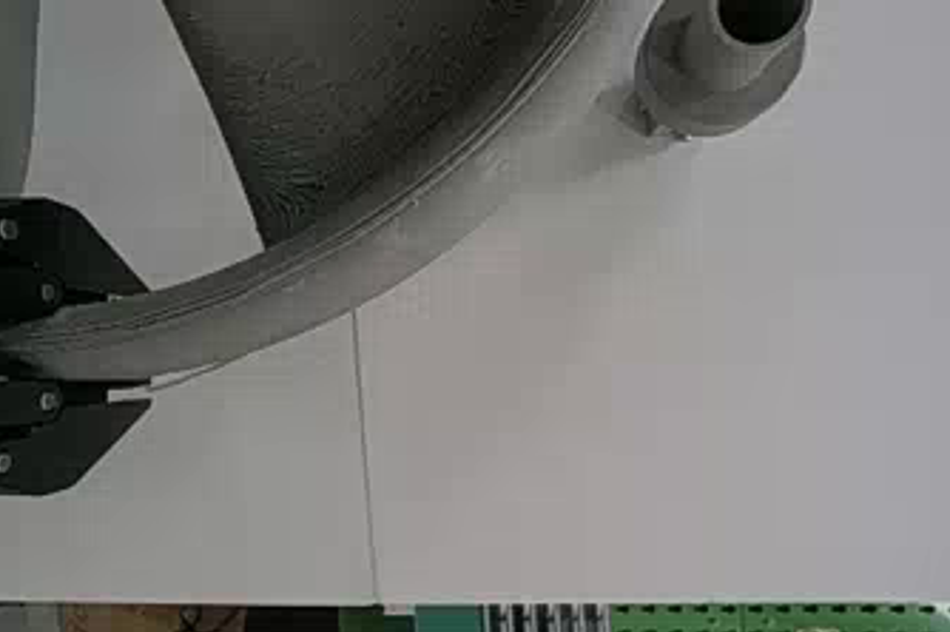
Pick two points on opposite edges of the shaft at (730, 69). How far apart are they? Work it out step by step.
Actual size ≈ 6.8 cm
Edge pixels: (635, 69), (797, 69)
Apparent size = 797 - 635 = 162 px
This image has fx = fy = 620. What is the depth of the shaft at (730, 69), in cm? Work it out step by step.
Distance = focal length · actual size / apparent size = 620 · 6.8 / 162 = 26.0 cm
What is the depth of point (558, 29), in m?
0.101
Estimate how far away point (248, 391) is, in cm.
40.9
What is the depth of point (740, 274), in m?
0.352
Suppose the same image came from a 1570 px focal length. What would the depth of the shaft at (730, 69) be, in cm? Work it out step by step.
Distance = focal length · actual size / apparent size = 1570 · 6.8 / 162 = 65.9 cm
